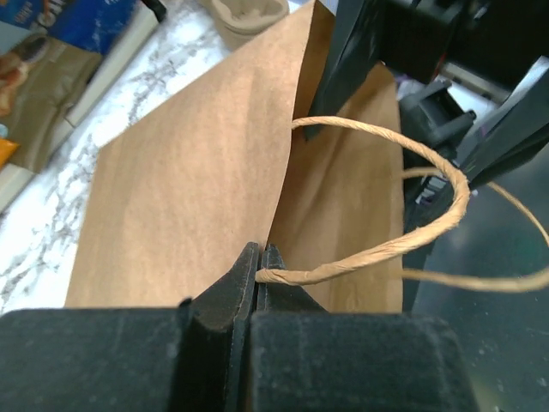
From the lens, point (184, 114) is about 259 mm away.
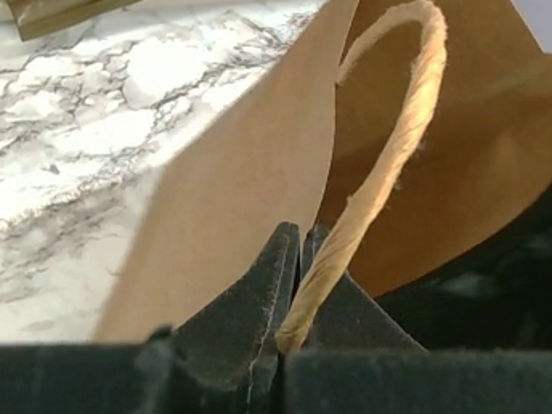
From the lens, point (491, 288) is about 199 mm away.
